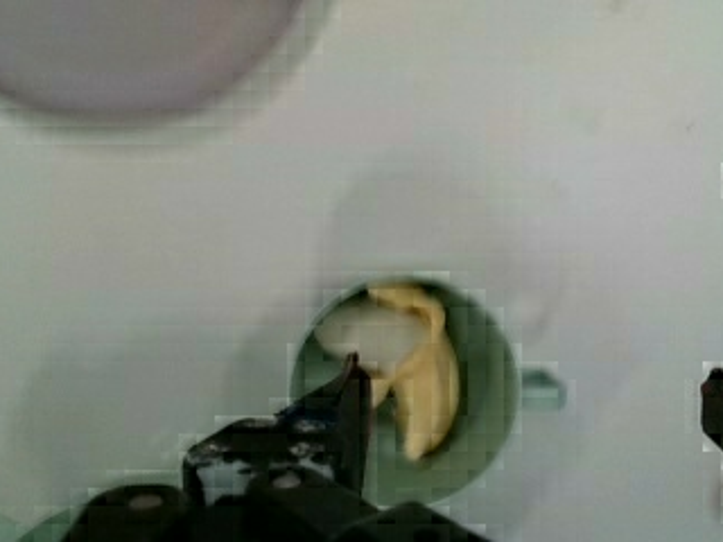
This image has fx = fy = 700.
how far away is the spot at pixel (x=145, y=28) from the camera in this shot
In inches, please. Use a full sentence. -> The spot at pixel (x=145, y=28) is at a depth of 16.0 in.
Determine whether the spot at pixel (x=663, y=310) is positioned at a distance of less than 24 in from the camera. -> Yes
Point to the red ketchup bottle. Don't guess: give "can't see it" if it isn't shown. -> can't see it
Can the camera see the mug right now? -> Yes
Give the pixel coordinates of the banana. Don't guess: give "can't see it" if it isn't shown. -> (x=423, y=373)
